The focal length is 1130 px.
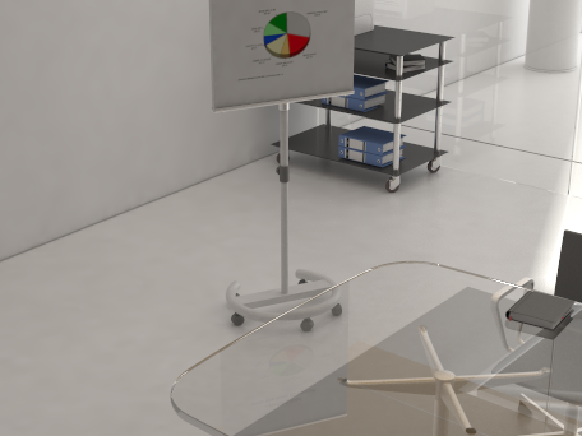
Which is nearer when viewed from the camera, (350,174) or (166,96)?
(166,96)

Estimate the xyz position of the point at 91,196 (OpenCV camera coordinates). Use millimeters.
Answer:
(-1127, -119, 6337)

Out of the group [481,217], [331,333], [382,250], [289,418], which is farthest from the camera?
[481,217]

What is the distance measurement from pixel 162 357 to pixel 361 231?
1.74m

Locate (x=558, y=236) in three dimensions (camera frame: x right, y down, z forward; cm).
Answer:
(144, 10, 621)

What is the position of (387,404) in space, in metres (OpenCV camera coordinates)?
(0.27, 0.53, 3.19)

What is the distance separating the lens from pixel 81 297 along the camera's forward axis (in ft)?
18.1

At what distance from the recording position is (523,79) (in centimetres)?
676

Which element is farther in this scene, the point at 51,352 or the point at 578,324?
the point at 51,352

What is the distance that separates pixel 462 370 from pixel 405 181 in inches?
147

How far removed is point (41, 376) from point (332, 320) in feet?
5.46

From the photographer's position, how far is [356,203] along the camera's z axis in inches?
263

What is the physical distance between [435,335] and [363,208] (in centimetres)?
306

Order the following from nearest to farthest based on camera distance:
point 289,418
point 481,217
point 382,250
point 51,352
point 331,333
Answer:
point 289,418 < point 331,333 < point 51,352 < point 382,250 < point 481,217

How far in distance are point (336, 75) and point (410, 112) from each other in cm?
187

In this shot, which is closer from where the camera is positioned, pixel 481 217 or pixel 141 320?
pixel 141 320

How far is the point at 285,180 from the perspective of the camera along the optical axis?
5079 millimetres

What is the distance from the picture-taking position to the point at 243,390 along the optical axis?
128 inches

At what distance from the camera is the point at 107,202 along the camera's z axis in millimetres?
6449

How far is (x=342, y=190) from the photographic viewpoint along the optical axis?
6893 mm

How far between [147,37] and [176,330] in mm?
1990

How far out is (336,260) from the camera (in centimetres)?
591

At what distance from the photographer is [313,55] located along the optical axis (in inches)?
194
